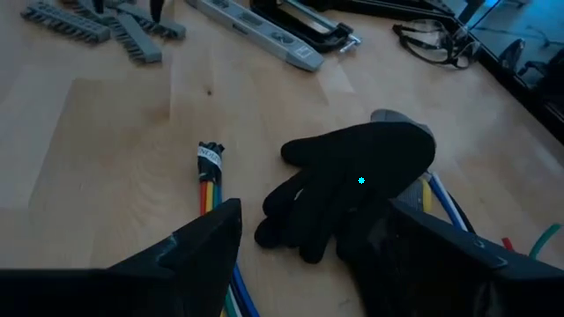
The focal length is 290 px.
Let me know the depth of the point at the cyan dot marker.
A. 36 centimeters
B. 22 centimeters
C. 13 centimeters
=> B
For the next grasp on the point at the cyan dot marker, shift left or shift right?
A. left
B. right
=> B
